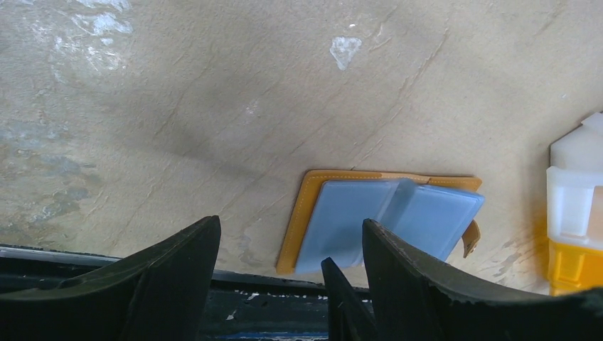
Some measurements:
<question>Camera-wise, the spot at pixel (217, 15) or the spot at pixel (39, 265), which is closer?</question>
<answer>The spot at pixel (217, 15), by the look of it.</answer>
<question>What's the distance to the spot at pixel (272, 58) from the camera position?</question>
<answer>Roughly 15.0 centimetres from the viewpoint.</answer>
<question>From where the camera stands, is the spot at pixel (53, 253) or the spot at pixel (390, 312) closer?</question>
<answer>The spot at pixel (390, 312), I think.</answer>
<question>What is the distance between the camera and the spot at pixel (478, 73)?</question>
<answer>Somewhere near 19.4 centimetres.</answer>
<question>camera to the spot at pixel (160, 206) distance pls</question>
<answer>Approximately 18.3 centimetres.</answer>
<question>how far the spot at pixel (272, 58) from the spot at pixel (217, 15)</question>
<answer>About 3.1 centimetres, straight-line.</answer>
<question>Q: distance between the spot at pixel (160, 206) and the spot at pixel (478, 73)?</question>
<answer>About 21.5 centimetres.</answer>
